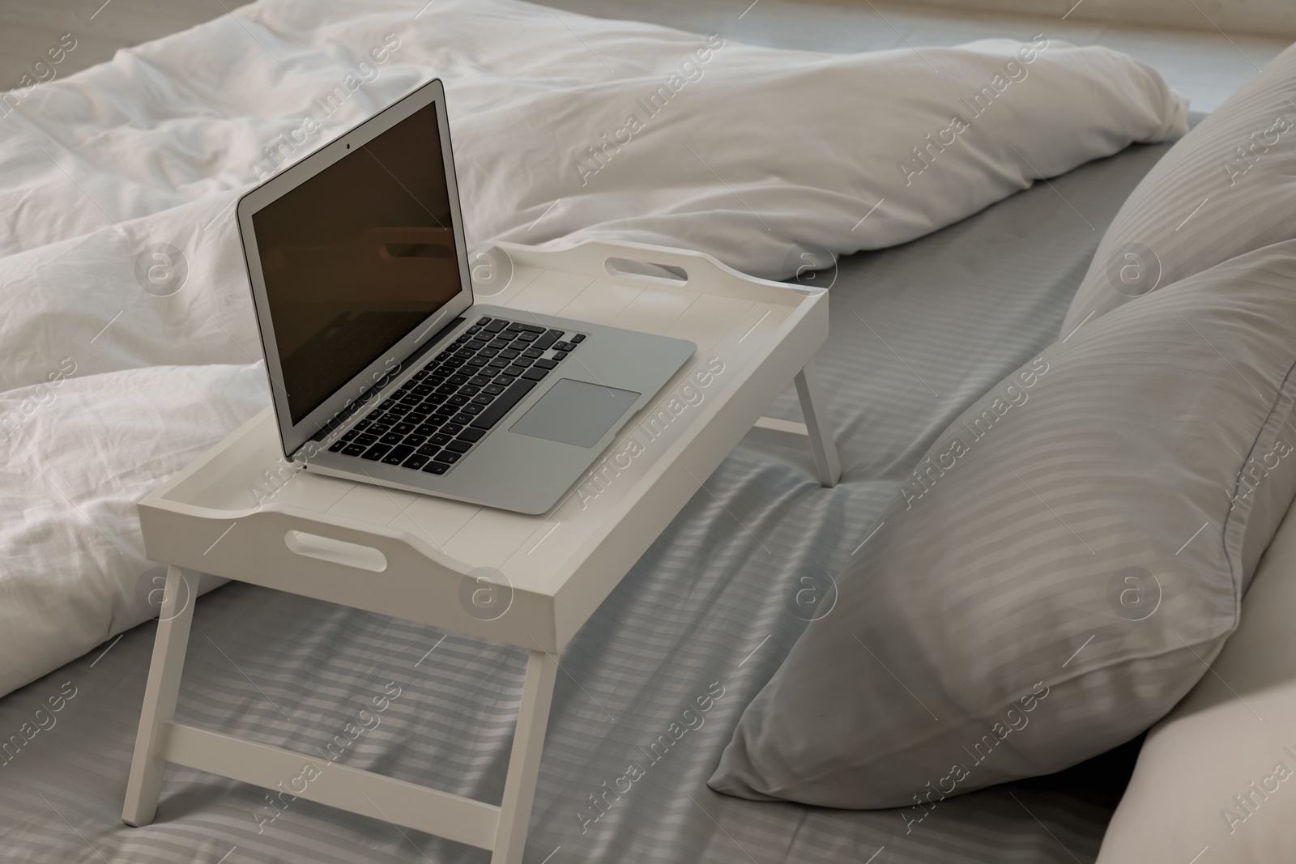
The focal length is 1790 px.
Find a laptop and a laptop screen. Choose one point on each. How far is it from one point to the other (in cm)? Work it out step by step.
Laptop: pixel (424, 333), depth ≈ 154.3 cm
Laptop screen: pixel (358, 258), depth ≈ 142.7 cm
Gap in the image plane ≈ 6.6 cm
Depth gap = 154.3 − 142.7 = 11.6 cm
Distance = √(gap in the image plane² + depth gap²) = √(6.6² + 11.6²) = 13.3 cm
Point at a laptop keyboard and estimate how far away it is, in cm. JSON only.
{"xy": [459, 397], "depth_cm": 147.2}
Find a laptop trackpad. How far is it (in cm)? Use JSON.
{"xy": [574, 412], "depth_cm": 145.4}
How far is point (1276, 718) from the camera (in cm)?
114.0
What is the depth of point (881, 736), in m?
1.315
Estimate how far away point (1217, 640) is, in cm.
119.7
